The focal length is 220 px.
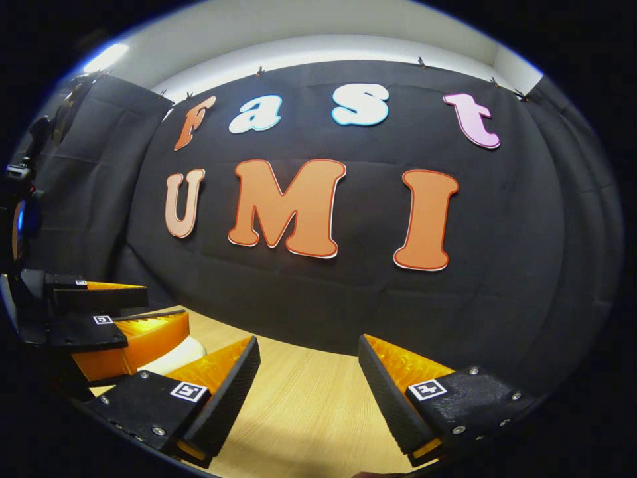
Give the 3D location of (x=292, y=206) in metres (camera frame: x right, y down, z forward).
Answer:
(-0.072, -0.104, 0.596)

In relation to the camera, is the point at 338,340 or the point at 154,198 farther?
the point at 154,198

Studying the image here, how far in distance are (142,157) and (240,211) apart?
1.027m

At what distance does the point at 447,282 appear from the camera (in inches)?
19.68

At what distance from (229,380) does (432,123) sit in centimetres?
75.5

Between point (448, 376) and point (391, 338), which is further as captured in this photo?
point (391, 338)

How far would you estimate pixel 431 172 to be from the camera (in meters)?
0.502

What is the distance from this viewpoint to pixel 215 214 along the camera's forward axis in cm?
68.0

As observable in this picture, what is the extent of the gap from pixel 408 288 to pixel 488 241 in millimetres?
287

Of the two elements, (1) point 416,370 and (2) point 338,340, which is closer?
(1) point 416,370

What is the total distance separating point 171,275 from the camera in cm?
76.5

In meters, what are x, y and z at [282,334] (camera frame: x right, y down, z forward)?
(-0.122, 0.375, 0.659)

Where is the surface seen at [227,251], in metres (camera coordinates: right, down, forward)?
(-0.307, 0.045, 0.669)

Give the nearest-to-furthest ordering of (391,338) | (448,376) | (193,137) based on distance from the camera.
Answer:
(448,376), (391,338), (193,137)

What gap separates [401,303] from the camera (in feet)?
1.774

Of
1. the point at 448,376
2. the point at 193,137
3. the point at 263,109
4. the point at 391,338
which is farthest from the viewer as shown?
the point at 193,137

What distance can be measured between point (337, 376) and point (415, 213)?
1.867 ft

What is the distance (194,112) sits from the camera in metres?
0.811

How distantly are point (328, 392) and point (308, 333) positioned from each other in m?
0.243

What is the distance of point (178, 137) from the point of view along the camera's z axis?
815 millimetres

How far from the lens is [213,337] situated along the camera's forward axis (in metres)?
0.610

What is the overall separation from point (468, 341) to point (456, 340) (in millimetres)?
48

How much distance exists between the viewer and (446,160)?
19.23 inches
